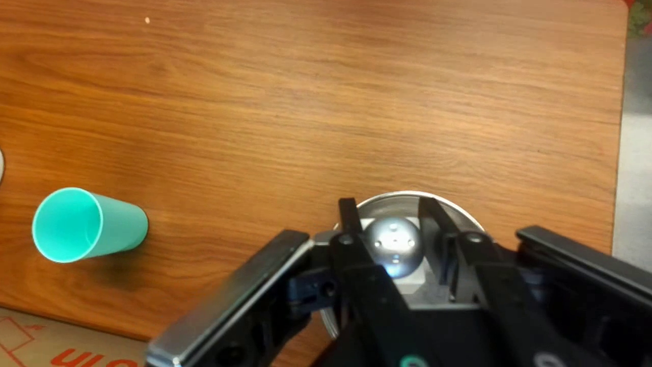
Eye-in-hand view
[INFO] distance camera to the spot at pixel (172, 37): 336 millimetres
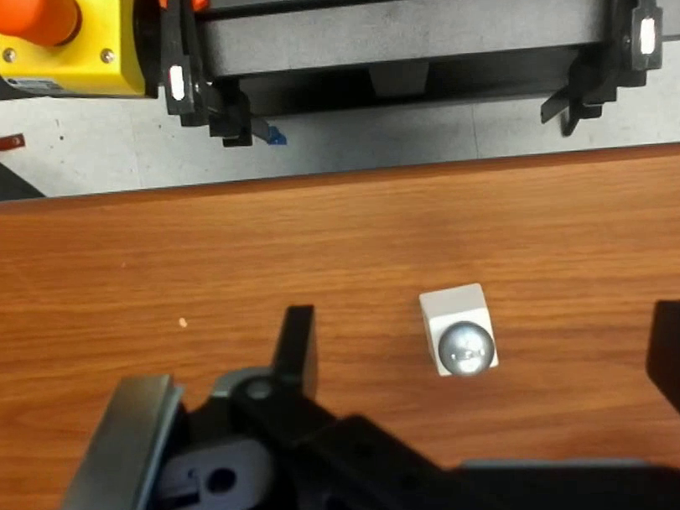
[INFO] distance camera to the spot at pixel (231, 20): 389 millimetres
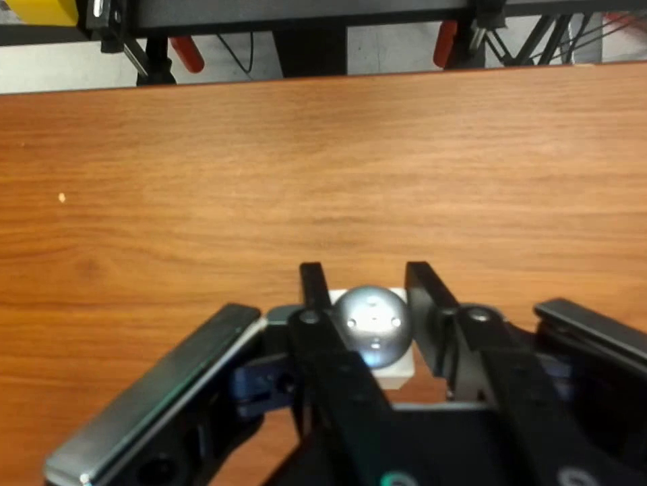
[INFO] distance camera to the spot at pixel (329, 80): 304 millimetres
